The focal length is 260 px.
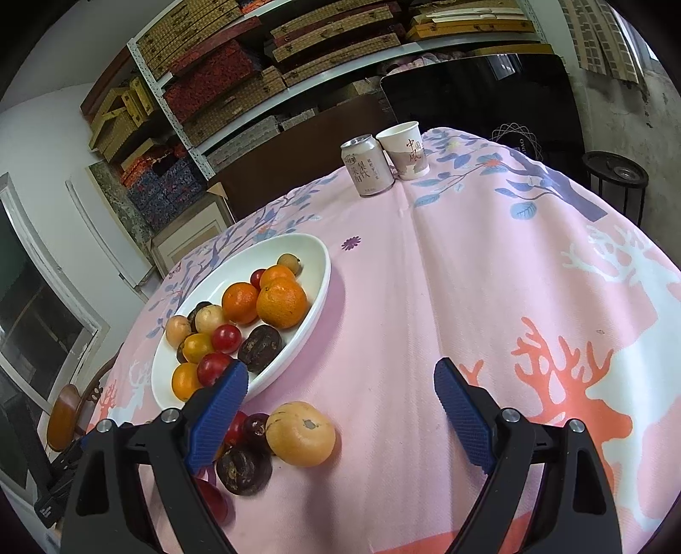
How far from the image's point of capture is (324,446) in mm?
132

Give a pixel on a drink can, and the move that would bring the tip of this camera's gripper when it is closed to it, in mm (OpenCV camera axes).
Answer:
(368,166), offset (39, -223, 234)

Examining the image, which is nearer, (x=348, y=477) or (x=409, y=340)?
(x=348, y=477)

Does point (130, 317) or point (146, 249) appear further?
point (146, 249)

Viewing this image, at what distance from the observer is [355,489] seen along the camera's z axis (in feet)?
0.396

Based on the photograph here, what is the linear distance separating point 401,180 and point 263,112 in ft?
3.026

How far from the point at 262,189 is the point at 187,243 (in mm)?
529

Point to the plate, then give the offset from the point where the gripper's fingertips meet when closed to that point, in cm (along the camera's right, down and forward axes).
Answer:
[294, 247], offset (-6.0, -9.0, 18.9)

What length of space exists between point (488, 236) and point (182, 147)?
157.7cm

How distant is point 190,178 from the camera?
1157 mm

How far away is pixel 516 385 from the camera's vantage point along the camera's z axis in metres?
0.117

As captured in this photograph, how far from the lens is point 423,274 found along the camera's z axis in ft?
0.729

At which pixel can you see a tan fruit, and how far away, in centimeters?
(300, 433), 13.1 centimeters

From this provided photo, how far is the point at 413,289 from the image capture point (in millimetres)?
215

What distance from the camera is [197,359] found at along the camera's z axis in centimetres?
22.6

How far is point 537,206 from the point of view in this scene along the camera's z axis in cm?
20.0

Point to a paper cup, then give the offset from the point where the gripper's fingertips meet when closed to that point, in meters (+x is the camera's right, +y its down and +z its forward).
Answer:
(404, 149), offset (0.093, -0.249, 0.217)

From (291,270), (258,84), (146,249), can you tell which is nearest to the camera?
(291,270)

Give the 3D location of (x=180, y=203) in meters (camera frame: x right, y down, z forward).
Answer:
(-0.932, -0.505, 1.242)

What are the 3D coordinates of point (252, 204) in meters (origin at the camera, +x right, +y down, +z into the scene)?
(-0.430, -0.413, 1.157)

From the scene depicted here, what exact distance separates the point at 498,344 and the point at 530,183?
0.713 feet
